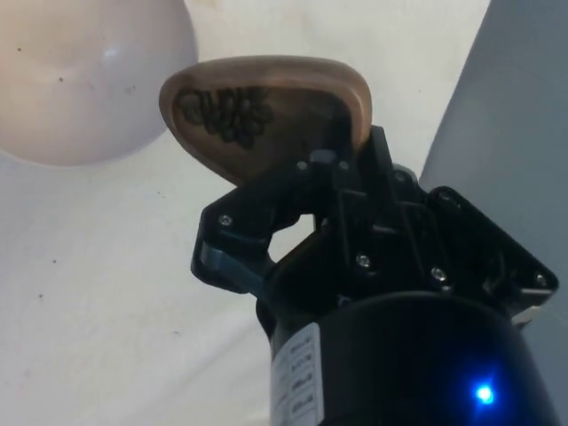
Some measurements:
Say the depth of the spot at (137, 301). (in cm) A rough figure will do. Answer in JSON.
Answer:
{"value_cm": 47}
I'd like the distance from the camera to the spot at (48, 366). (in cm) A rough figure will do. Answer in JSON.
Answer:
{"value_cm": 46}
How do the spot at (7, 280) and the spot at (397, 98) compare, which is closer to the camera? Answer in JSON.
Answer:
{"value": "spot at (7, 280)"}
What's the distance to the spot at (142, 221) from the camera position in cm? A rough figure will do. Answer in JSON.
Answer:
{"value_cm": 42}
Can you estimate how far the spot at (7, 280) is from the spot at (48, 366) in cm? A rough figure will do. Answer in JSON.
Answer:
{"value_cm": 11}
